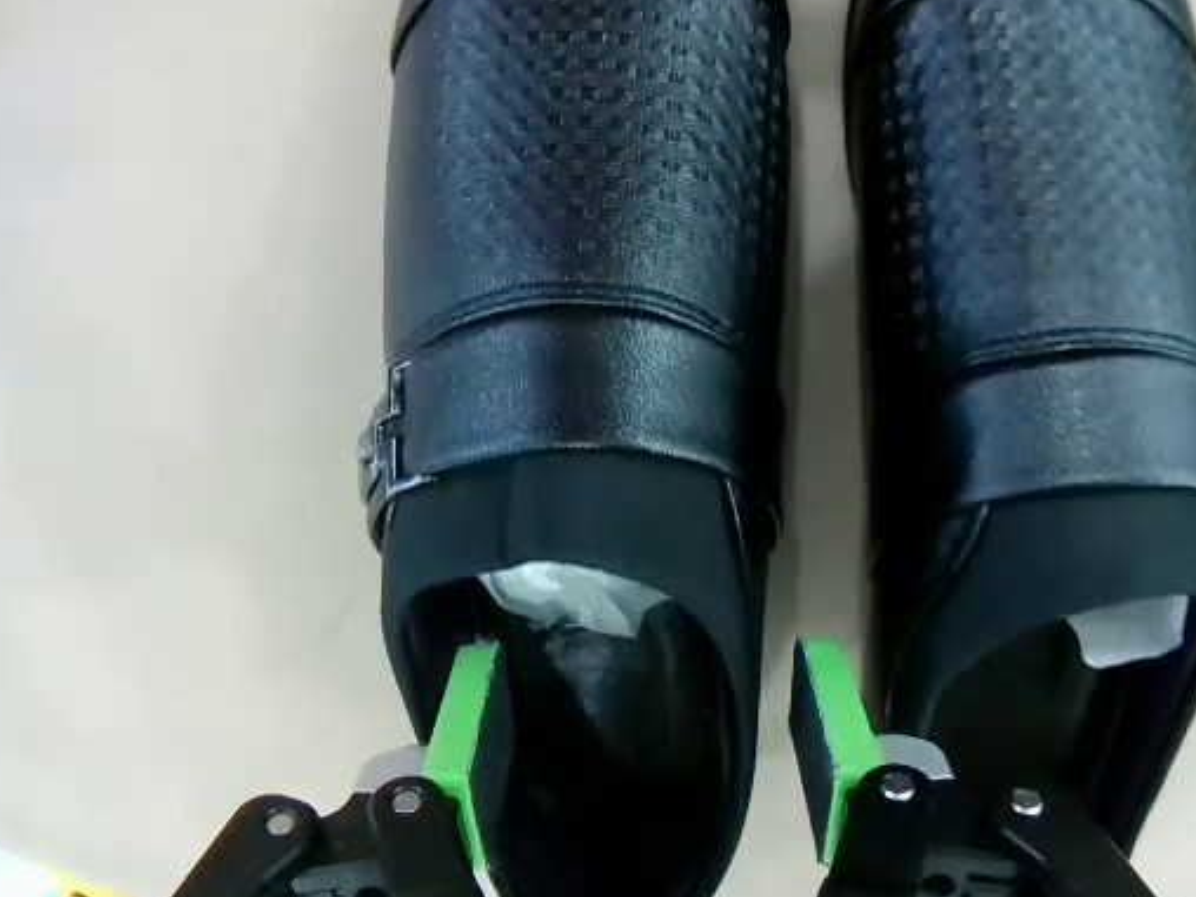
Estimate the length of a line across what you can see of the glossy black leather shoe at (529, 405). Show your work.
Actual span ≈ 6.7 cm
Opposite edges: (383, 402), (781, 412)
Span in the image = √((781 − 383)² + (412 − 402)²) = 398 px
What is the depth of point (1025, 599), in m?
0.120
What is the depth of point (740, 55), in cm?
14.4
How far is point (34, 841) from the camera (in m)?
0.324
